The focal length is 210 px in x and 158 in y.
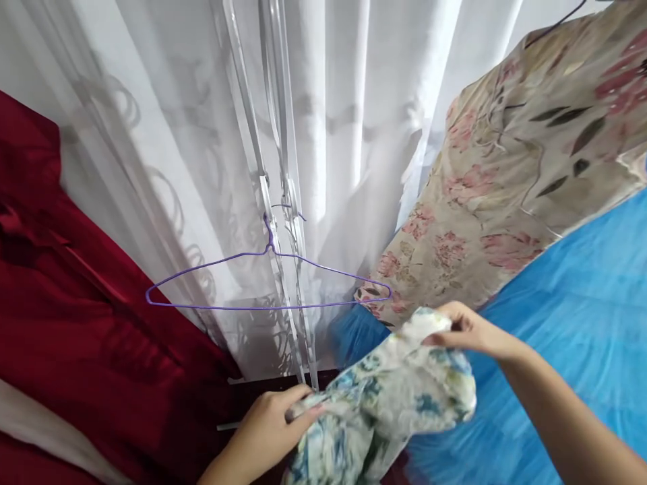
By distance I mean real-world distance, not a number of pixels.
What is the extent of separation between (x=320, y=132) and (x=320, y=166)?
3.77 inches

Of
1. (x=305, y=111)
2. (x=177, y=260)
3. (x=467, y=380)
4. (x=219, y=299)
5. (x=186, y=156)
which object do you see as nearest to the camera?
(x=467, y=380)

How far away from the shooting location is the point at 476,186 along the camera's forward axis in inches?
17.55

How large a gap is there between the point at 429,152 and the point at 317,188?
0.362 m

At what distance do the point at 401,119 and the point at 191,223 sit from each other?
2.039 ft

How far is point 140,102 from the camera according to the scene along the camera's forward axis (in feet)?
1.221

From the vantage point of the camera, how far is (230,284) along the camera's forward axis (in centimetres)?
73.5

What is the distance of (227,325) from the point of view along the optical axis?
29.75 inches

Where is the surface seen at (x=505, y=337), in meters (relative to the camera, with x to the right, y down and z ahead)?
(0.215, 0.149, 0.271)

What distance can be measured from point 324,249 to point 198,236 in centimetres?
38.0

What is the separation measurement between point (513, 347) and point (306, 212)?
0.487m

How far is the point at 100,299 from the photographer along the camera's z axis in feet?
1.422

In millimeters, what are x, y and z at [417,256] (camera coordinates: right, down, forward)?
(264, 52, 622)

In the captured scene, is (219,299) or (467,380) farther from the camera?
(219,299)

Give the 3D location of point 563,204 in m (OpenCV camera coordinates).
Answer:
(0.330, -0.071, 0.314)

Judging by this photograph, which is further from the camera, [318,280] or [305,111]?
[318,280]

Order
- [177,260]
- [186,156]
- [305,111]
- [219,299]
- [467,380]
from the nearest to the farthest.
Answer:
[467,380] → [305,111] → [186,156] → [177,260] → [219,299]

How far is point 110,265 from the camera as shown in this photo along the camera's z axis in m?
0.454

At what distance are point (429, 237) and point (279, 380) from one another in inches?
55.90

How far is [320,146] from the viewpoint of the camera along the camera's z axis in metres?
0.496

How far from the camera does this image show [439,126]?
1.888ft

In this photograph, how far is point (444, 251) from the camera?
531 mm

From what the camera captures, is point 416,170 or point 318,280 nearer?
point 416,170
